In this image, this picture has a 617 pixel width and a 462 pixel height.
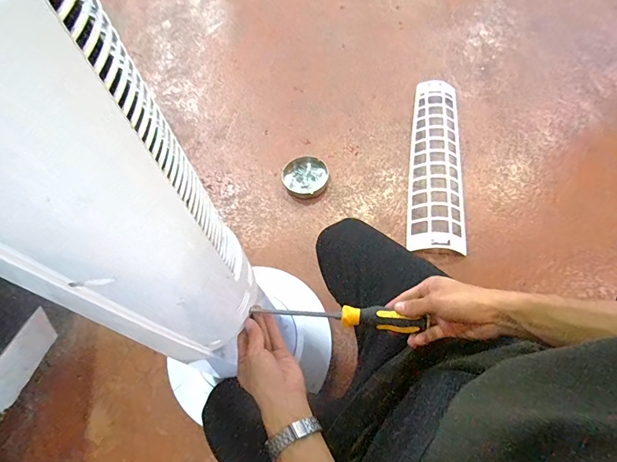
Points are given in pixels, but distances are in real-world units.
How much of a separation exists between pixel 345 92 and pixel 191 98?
0.481m

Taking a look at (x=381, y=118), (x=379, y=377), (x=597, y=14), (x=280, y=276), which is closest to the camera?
(x=379, y=377)

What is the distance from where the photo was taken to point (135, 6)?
1465 mm

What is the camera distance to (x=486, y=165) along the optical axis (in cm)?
99.7

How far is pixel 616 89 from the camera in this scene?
1.088 metres

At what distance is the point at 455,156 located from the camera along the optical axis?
0.994m

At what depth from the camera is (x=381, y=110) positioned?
111.7cm

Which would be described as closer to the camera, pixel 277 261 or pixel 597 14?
pixel 277 261

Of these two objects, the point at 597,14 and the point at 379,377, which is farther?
the point at 597,14

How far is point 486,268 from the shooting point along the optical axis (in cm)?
87.2

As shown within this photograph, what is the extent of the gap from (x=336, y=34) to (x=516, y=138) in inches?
26.71

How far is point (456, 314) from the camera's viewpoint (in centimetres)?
43.6

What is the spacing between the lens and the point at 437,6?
1.311 m

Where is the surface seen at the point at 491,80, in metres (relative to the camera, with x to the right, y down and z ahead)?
(0.541, -0.444, 1.139)

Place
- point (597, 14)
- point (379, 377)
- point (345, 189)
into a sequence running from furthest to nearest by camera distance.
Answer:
1. point (597, 14)
2. point (345, 189)
3. point (379, 377)

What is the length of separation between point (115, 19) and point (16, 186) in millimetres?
1518

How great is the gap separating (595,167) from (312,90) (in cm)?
78.5

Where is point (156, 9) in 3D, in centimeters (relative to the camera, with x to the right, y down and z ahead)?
(-56.9, -83.1, 144.9)

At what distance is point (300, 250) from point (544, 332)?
1.925 feet

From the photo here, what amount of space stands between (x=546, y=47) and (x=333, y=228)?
1.022 meters

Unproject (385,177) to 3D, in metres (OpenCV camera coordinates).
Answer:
(0.200, -0.139, 1.008)

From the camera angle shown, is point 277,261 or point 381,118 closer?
point 277,261

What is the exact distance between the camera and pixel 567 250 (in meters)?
0.867
